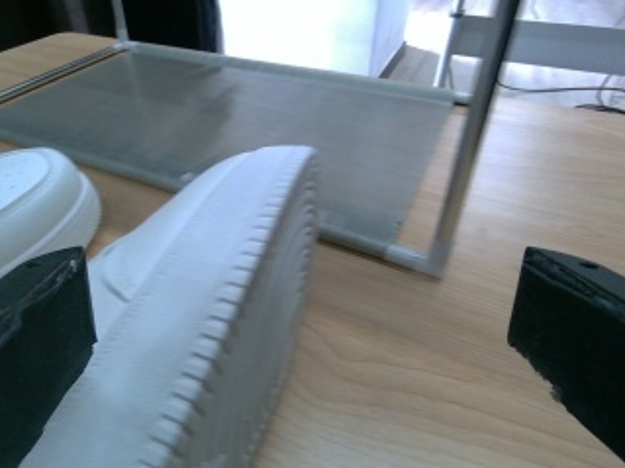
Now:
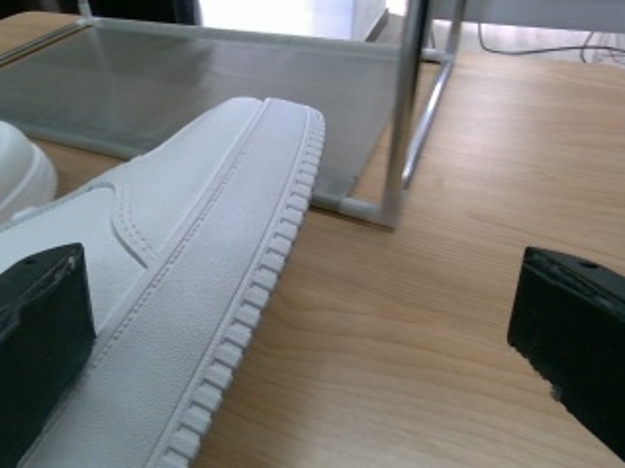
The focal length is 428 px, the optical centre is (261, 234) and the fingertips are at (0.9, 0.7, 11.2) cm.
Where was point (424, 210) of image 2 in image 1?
[469, 261]
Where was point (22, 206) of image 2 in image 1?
[68, 237]
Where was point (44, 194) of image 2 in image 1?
[89, 224]
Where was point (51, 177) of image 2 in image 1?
[97, 206]
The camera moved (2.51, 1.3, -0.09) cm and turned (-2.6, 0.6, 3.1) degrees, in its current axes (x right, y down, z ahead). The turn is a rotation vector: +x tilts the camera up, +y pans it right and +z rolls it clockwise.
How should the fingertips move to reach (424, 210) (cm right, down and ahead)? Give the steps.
In image 1: (469, 261)
Lens distortion: small
Corrected for the turn = (469, 261) rotated by (2.6, -0.6, -3.1) degrees = (464, 230)
Parallax in x = 464 - 424 = 40 px
Pixels from centre = 464 - 261 = 203 px
Depth = (focal length × move right - pixels from centre × move ahead) / parallax = (428 × 2.51 - 203 × (-0.09)) / 40 = (1074.28 - (-18.27)) / 40 = 1092.55 / 40 = 27.3 cm
Right of the camera = (x - centre x) × depth / focal length = (424 - 261) × 27.3 / 428 = 10.4 cm
Down from the camera = (y - centre y) × depth / focal length = (210 - 234) × 27.3 / 428 = -1.5 cm
Offset = (right, down, depth) - fingertips = (10.4, -1.5, 27.3) - (0.9, 0.7, 11.2) = (9.5, -2.2, 16.1) cm
Would closing now pinch that exact spot? no
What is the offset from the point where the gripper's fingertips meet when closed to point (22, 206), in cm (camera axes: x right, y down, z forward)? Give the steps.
In image 1: (68, 237)
Lens distortion: small
Corrected for the turn = (68, 237) rotated by (2.6, -0.6, -3.1) degrees = (62, 228)
Parallax in x = 62 - 22 = 40 px
Pixels from centre = 62 - 261 = -199 px
Depth = (focal length × move right - pixels from centre × move ahead) / parallax = (428 × 2.51 - (-199) × (-0.09)) / 40 = (1074.28 - 17.91) / 40 = 1056.37 / 40 = 26.4 cm
Right of the camera ≈ -14.9 cm
Down from the camera ≈ -1.7 cm
Offset = (right, down, depth) - fingertips = (-14.9, -1.7, 26.4) - (0.9, 0.7, 11.2) = (-15.8, -2.4, 15.2) cm
Would closing now pinch that exact spot? no
